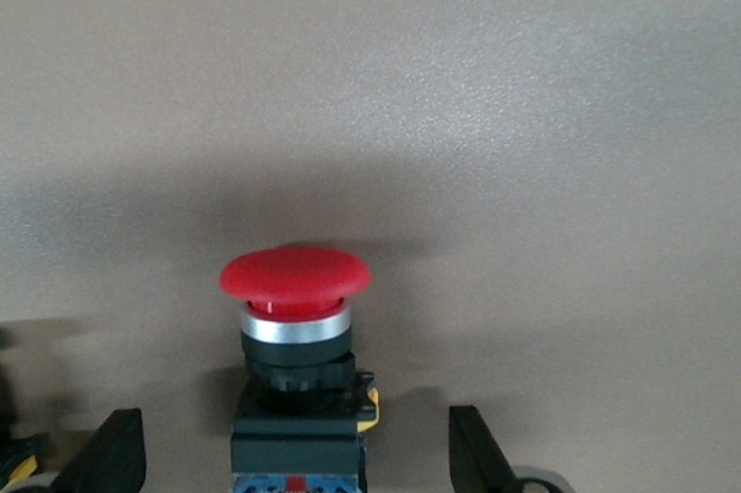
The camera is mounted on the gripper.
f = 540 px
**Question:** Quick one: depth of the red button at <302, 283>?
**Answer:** 13.9 centimeters

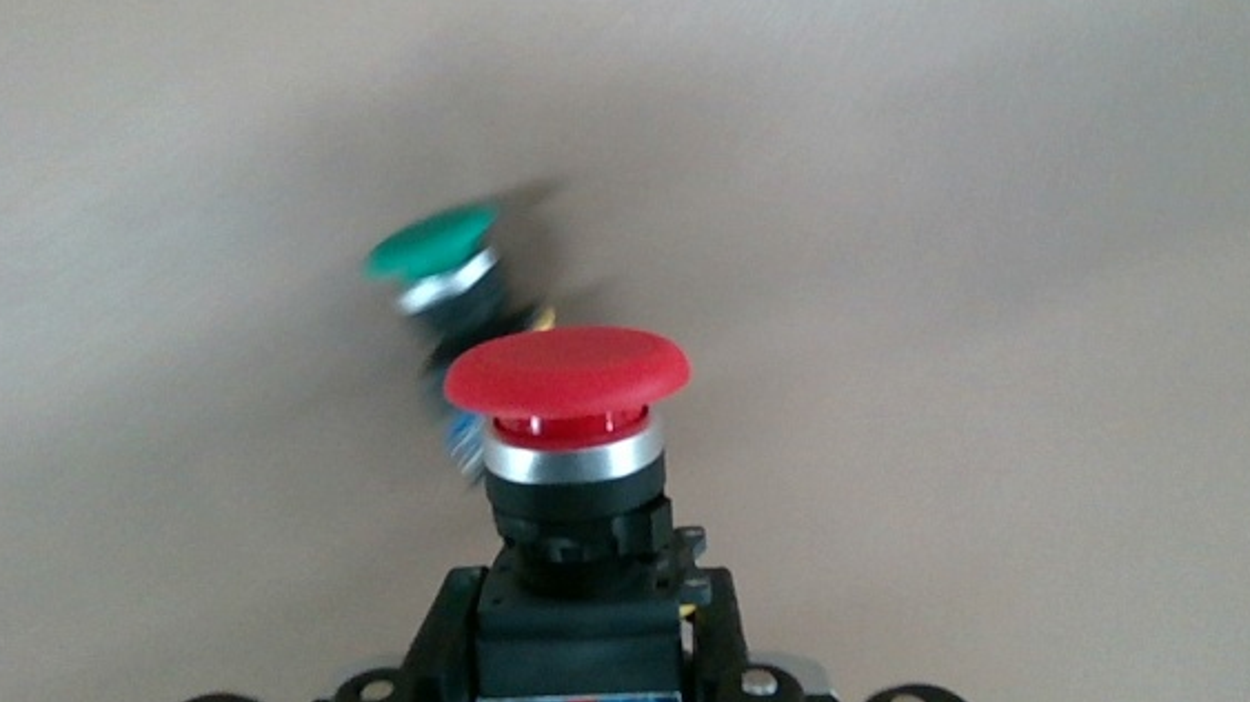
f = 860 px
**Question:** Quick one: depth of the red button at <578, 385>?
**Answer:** 13.9 centimeters

